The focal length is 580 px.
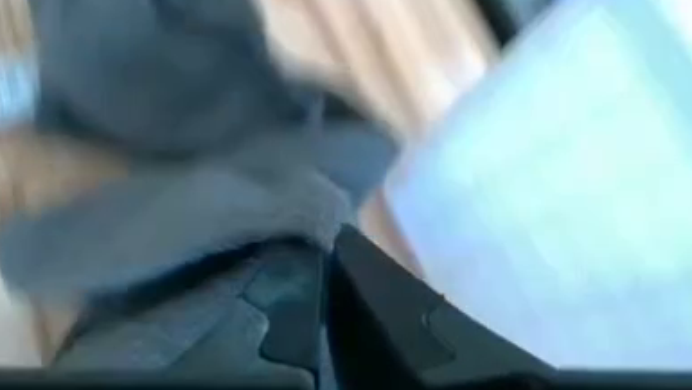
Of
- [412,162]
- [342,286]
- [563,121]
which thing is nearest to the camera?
[342,286]

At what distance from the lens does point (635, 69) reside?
23.5 cm

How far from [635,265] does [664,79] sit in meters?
0.083

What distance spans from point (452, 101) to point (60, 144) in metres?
0.311

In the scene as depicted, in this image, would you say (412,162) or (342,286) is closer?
(342,286)

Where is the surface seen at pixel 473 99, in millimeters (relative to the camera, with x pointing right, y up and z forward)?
(66, 51, 314)

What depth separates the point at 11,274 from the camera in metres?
0.246

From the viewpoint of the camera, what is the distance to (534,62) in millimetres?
273

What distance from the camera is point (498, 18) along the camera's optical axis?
564mm

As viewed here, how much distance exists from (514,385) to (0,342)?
26.2cm

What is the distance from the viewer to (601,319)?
293 millimetres

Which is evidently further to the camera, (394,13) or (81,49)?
(394,13)

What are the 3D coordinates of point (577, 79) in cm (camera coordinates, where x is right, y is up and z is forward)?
(9.7, 4.9, 25.7)

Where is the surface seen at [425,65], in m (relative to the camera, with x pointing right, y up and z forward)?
(0.064, 0.107, 0.484)

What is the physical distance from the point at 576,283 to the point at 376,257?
9.32 inches

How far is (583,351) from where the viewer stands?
0.310 metres

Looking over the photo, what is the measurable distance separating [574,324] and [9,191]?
28.6 cm

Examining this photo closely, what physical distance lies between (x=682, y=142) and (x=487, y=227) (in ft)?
0.387

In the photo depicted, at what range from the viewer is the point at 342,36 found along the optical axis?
0.444 m

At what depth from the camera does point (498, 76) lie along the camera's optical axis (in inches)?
11.64

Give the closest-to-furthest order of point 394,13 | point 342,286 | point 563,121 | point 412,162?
point 342,286
point 563,121
point 412,162
point 394,13

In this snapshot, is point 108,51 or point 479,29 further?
point 479,29

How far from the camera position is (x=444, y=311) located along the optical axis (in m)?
0.073
